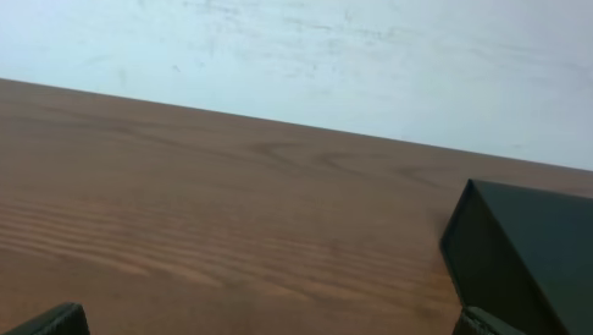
Of the spot at (82, 253) and the pale wall at (362, 38), the shallower in depth is the spot at (82, 253).
The camera's distance to the spot at (430, 280) comes out to 37 centimetres.
Of the spot at (149, 309) and the spot at (29, 187), the one farther from the camera is the spot at (29, 187).
